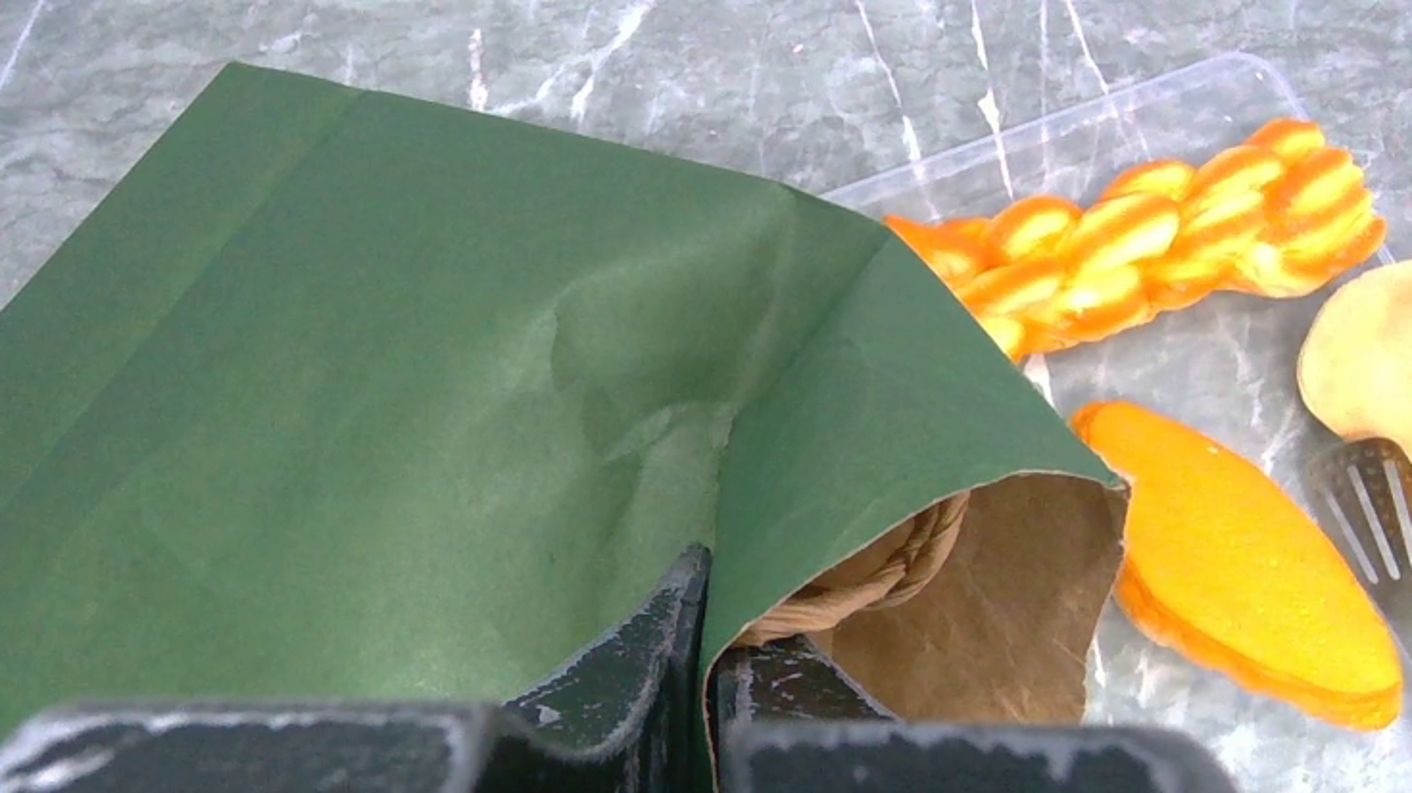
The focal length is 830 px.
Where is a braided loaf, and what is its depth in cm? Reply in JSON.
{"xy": [1251, 225], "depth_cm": 33.0}
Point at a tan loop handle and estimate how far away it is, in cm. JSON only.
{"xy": [911, 561], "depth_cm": 13.3}
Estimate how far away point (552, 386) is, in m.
0.245
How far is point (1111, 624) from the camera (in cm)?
32.5
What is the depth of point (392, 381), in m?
0.252
